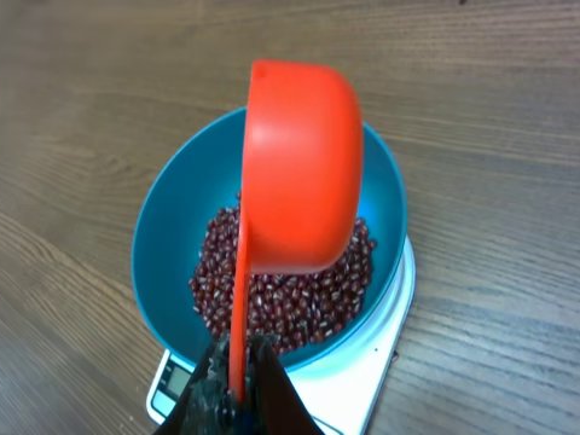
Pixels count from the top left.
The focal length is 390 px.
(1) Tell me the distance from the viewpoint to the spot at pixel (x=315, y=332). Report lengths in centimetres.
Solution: Approximately 23.9 centimetres.
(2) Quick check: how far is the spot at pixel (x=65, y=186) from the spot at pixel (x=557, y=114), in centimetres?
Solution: Straight line: 49.8 centimetres.
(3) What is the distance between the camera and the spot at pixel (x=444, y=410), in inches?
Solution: About 9.7 inches from the camera.
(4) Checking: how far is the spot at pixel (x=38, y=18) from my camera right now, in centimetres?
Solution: The depth is 70.7 centimetres.
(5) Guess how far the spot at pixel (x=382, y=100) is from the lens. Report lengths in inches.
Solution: Around 14.0 inches.
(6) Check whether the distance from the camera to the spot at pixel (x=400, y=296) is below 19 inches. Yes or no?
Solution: Yes
